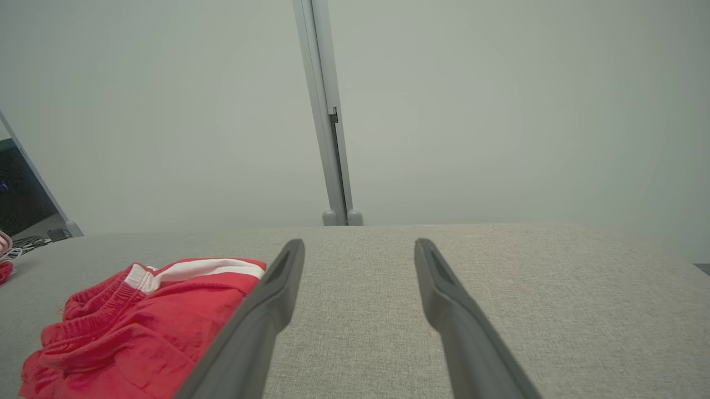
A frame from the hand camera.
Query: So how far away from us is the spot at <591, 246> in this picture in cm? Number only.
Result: 31.8
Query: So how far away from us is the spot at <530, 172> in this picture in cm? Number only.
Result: 62.3
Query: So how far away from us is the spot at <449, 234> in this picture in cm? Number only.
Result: 37.2
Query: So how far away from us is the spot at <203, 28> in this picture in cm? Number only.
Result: 58.8
